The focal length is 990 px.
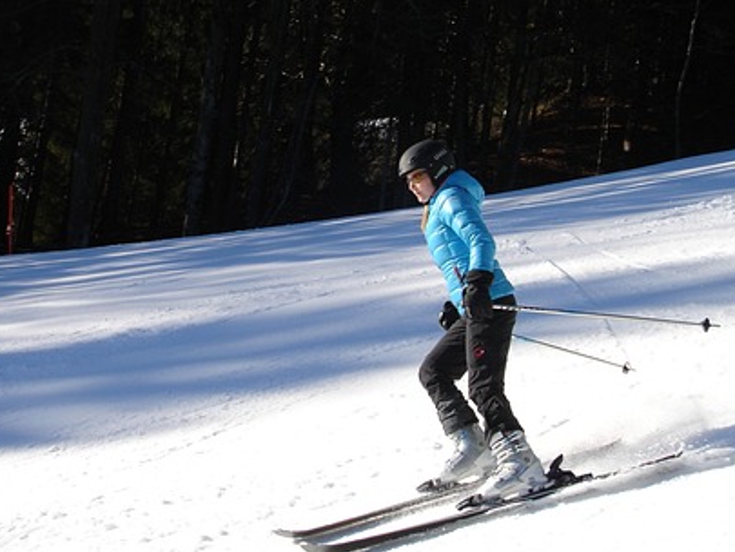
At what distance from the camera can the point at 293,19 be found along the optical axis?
903 inches

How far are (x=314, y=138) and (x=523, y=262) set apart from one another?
67.1 feet

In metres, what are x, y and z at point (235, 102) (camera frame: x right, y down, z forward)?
(-3.19, -4.18, 23.54)

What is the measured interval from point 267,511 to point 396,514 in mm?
603

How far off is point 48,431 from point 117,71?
20372mm

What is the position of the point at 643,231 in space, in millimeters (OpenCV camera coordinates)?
(2601, -421, 9329)

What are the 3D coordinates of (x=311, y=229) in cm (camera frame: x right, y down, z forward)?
(-74, -61, 1293)

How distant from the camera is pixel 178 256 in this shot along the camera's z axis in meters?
11.5

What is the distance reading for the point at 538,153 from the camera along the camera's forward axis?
107ft

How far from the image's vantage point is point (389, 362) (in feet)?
20.4

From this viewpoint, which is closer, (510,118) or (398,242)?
(398,242)

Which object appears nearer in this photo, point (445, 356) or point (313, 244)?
point (445, 356)

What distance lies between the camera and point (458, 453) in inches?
174

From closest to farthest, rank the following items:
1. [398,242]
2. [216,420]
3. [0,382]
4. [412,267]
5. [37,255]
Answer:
[216,420] → [0,382] → [412,267] → [398,242] → [37,255]

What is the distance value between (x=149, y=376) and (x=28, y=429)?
3.07ft

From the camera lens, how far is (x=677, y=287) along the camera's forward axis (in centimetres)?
717

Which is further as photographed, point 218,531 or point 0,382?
point 0,382

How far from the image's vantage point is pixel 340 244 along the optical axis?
35.8ft

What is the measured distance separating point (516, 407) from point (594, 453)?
723mm

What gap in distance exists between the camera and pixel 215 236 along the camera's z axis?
1365 cm

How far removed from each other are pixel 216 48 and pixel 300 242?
930 centimetres

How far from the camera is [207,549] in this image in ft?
13.3

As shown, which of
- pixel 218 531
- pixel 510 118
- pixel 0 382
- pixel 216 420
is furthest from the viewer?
pixel 510 118
